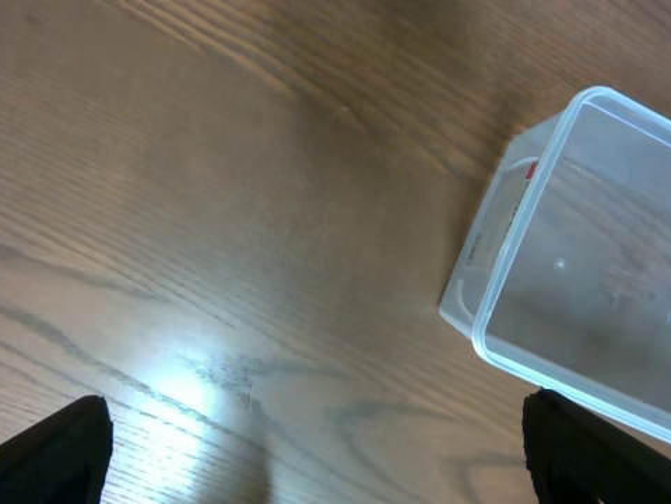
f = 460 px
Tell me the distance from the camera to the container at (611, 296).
39 cm
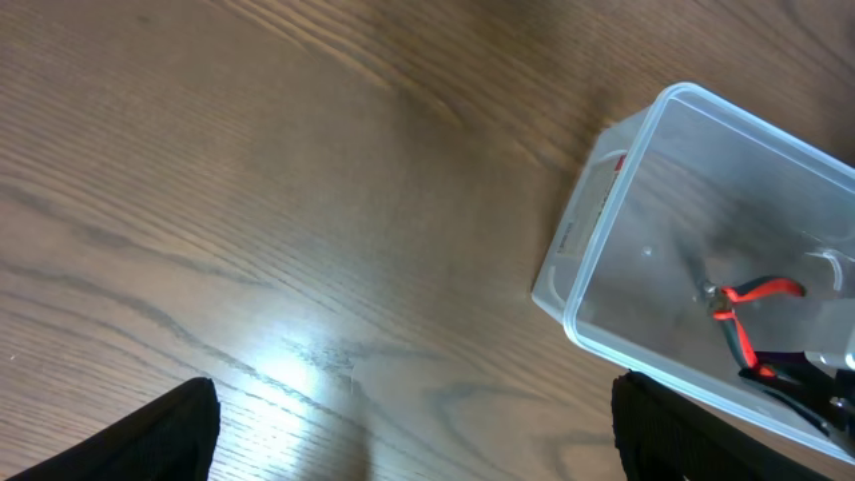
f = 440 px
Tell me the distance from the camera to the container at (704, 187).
38 cm
